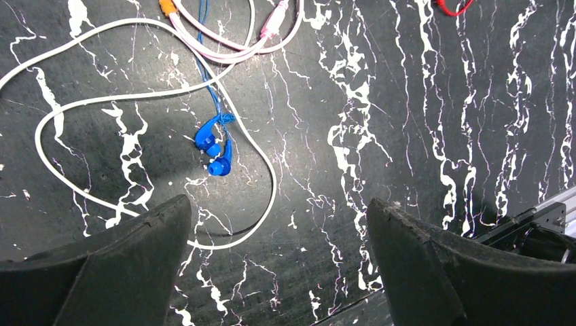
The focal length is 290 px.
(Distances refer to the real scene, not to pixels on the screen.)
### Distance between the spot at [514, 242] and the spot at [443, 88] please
~0.288 meters.

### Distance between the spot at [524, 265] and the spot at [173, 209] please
~0.116 meters.

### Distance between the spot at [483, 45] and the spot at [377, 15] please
~0.166 meters.

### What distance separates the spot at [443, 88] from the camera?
~0.344 meters.

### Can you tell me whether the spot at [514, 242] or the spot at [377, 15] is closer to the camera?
The spot at [377, 15].

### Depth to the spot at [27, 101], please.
~0.202 meters.

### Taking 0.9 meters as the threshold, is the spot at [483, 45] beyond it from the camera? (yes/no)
No.

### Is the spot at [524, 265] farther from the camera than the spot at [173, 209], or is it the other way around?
The spot at [173, 209].

